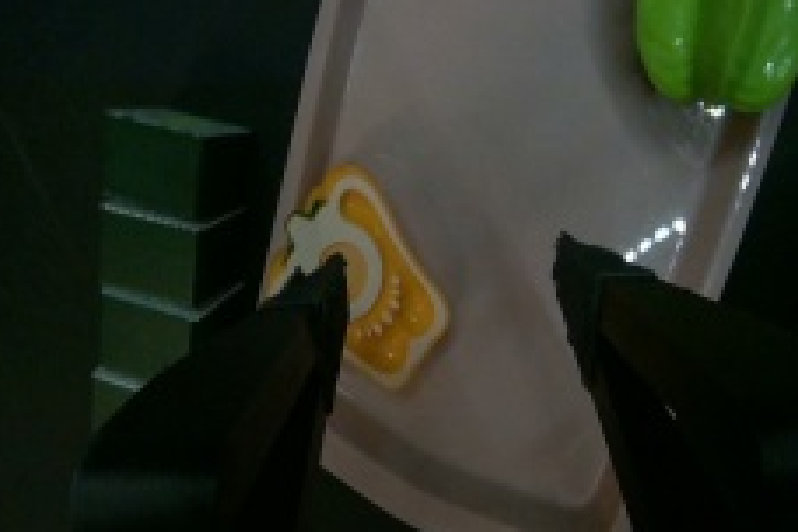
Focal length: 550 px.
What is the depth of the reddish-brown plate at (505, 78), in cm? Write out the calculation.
True span ≈ 14.5 cm
Edge pixels: (301, 96), (751, 204)
Span in the image = √((751 - 301)² + (204 - 96)²) = 463 px
Depth = focal length × true span / span in the image = 550 × 14.5 / 463 = 17.2 cm
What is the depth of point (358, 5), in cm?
18.4
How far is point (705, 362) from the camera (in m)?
0.08
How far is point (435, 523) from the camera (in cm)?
18.9
